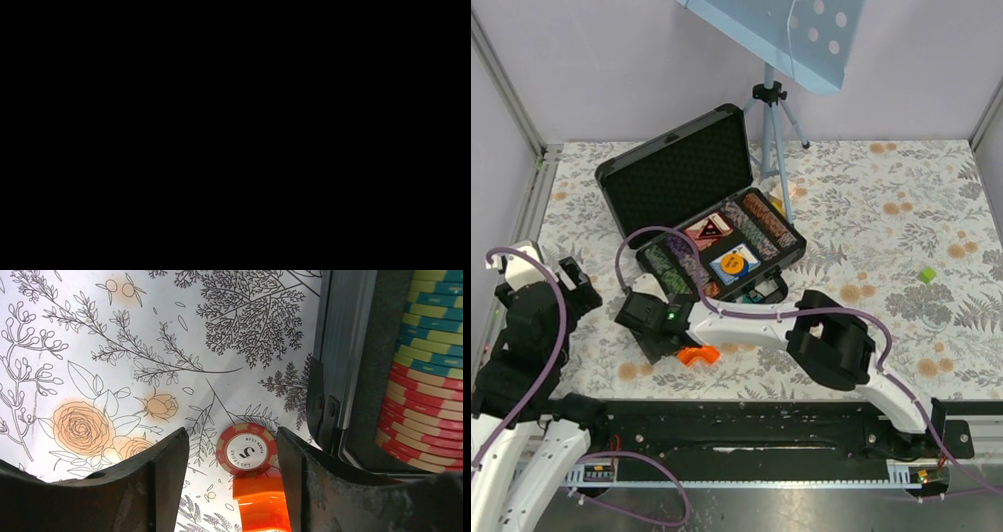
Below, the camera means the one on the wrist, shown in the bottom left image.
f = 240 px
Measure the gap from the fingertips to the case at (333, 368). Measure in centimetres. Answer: 7 centimetres
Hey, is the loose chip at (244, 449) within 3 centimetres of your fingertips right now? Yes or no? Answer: Yes
